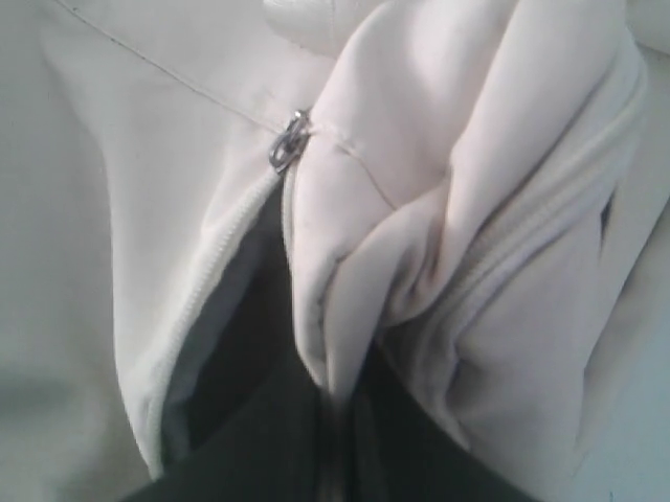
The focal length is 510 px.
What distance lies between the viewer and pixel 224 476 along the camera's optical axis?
0.063 m

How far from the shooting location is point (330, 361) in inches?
3.81

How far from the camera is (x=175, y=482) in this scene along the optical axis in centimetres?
6.1

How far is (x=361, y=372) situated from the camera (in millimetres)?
94

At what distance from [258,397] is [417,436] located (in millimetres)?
27

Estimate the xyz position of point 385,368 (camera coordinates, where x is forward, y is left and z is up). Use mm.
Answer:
(98, -10, -26)

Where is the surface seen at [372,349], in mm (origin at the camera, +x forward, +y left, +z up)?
(105, -8, -24)

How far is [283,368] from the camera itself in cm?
9.5

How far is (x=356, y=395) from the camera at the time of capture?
0.284ft

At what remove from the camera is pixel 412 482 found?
0.063 metres

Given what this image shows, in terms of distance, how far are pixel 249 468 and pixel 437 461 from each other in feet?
0.080

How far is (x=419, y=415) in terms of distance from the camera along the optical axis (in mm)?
81

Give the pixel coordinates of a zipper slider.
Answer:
(288, 142)
